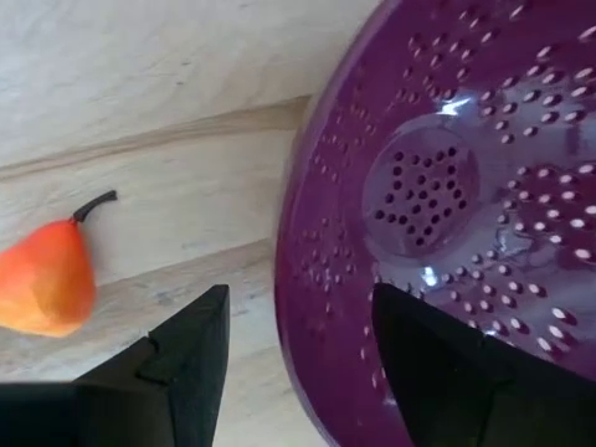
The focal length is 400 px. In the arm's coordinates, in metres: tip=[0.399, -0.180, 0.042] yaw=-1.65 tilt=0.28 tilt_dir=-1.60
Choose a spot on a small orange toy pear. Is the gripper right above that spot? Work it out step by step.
Small orange toy pear: at (36, 284)
Where the gripper would land: (258, 243)
Error right in the image ≈ -0.069 m
Error up in the image ≈ 0.002 m
Image right, in the arm's axes = (cos(yaw), sin(yaw)) = (cos(-1.65), sin(-1.65)) = (-0.079, -0.997)
Image up, in the arm's axes = (-sin(yaw), cos(yaw)) = (0.997, -0.079)
Move = error right × image right + error up × image up = -0.069 × (-0.079, -0.997) + 0.002 × (0.997, -0.079) = (0.007, 0.069) m
Goal = tip + move = (0.399, -0.180) + (0.007, 0.069) = (0.406, -0.111) m
Distance to move = √(0.007² + 0.069²) = 0.069 m
Lined up (within 0.02 m)? 0.069 ≥ 0.02, so no
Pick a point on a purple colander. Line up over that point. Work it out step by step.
Purple colander: at (472, 175)
Where the gripper would land: (258, 243)
Error right in the image ≈ 0.079 m
Error up in the image ≈ 0.023 m
Image right, in the arm's axes = (cos(yaw), sin(yaw)) = (cos(-1.65), sin(-1.65)) = (-0.079, -0.997)
Image up, in the arm's axes = (-sin(yaw), cos(yaw)) = (0.997, -0.079)
Move = error right × image right + error up × image up = 0.079 × (-0.079, -0.997) + 0.023 × (0.997, -0.079) = (0.017, -0.081) m
Goal = tip + move = (0.399, -0.180) + (0.017, -0.081) = (0.416, -0.261) m
Distance to move = √(0.017² + (-0.081)²) = 0.083 m
Lined up before moving (within 0.02 m)? 0.083 ≥ 0.02, so no
